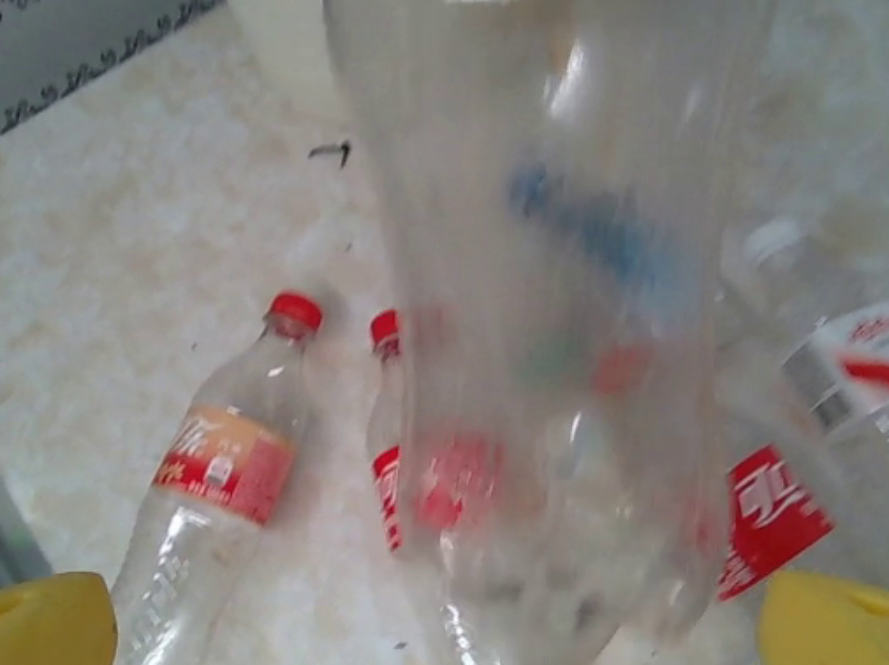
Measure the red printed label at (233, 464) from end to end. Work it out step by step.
True size ~ 5.7 cm
Edges: (174, 441), (282, 484)
Apparent size = sqrt((282 - 174)**2 + (484 - 441)**2) = 116 px
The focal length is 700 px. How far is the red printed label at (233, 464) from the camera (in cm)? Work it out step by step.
Depth = focal length * true size / apparent size = 700 * 5.7 / 116 = 34.4 cm
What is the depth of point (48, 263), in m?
0.47
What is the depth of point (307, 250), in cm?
46.1
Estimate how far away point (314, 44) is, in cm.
42.4
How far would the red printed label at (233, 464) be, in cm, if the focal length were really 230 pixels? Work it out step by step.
Depth = focal length * true size / apparent size = 230 * 5.7 / 116 = 11.3 cm
